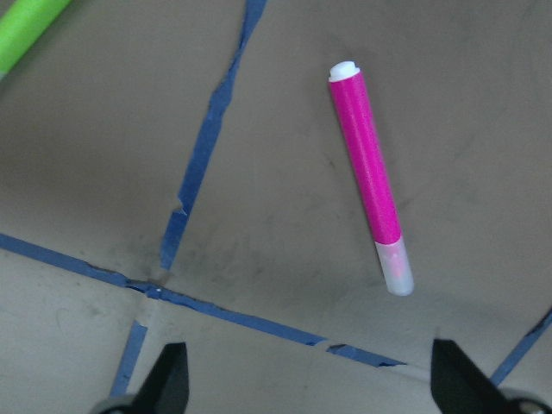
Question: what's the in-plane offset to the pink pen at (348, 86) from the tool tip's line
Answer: Right by 21 millimetres; up by 113 millimetres.

